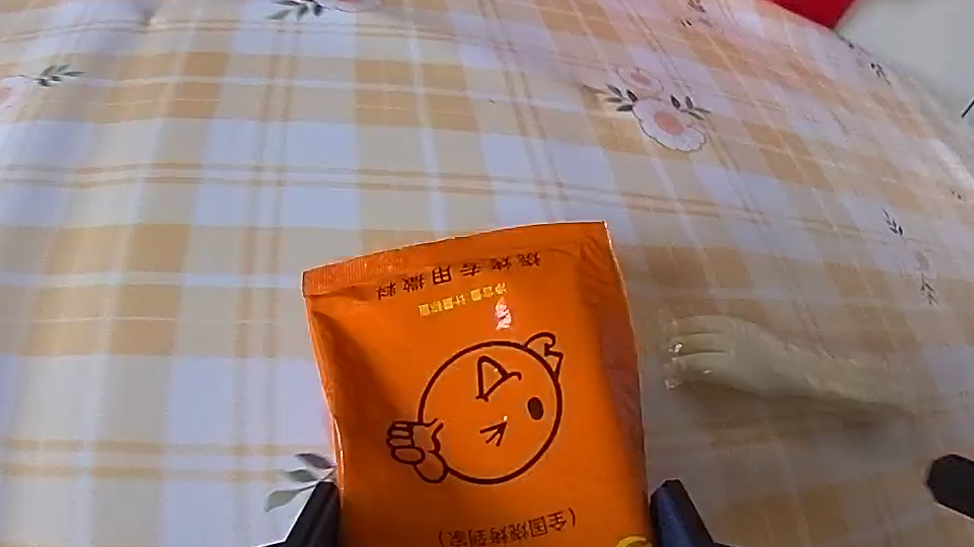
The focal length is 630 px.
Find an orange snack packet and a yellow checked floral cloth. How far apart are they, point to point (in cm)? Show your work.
Orange snack packet: pixel (479, 376), depth ≈ 12.0 cm
Yellow checked floral cloth: pixel (12, 198), depth ≈ 16.4 cm
Difference in the image plane ≈ 17.2 cm
Depth difference = 16.4 − 12.0 = 4.4 cm
Distance = √(difference in the image plane² + depth difference²) = √(17.2² + 4.4²) = 17.8 cm
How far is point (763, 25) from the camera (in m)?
0.419
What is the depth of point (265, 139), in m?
0.208
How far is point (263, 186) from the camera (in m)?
0.195
